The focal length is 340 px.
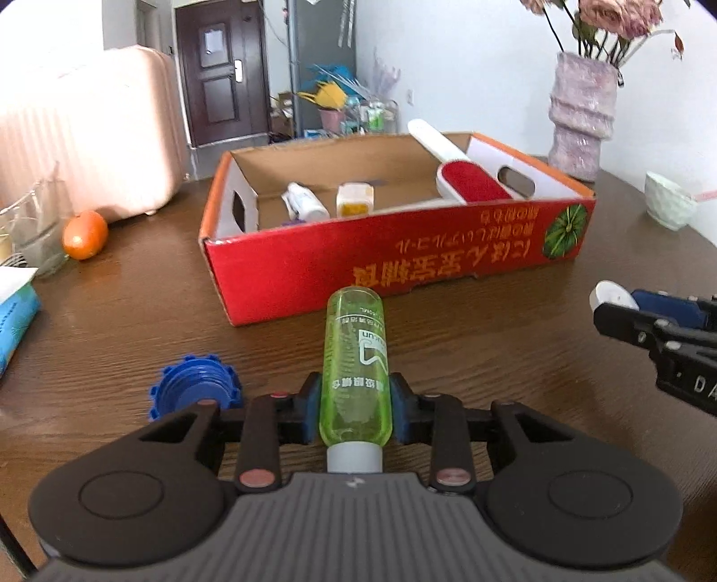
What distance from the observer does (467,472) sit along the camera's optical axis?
6.1 cm

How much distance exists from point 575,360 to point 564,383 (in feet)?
0.09

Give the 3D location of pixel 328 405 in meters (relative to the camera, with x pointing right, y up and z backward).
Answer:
(-0.011, -0.043, -0.129)

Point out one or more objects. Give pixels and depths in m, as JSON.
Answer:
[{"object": "blue cap", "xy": [194, 387], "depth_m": 0.172}, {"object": "green bottle", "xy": [356, 367], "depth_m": 0.137}]

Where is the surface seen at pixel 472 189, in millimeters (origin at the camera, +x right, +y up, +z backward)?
(110, 103, -293)

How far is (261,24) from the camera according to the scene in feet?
10.05

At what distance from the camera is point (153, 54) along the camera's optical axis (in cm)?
27.0

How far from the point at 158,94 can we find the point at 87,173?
0.14 meters

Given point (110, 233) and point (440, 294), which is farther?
point (110, 233)

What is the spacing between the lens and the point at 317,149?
0.37m

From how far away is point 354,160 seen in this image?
1.288ft

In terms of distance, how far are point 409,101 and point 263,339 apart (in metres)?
1.84

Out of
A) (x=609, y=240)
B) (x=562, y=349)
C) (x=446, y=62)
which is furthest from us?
(x=446, y=62)

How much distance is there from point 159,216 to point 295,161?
19.9cm

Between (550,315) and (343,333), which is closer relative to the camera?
(343,333)

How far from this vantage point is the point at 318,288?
219mm

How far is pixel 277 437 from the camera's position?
0.08 meters

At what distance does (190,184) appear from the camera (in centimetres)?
47.1
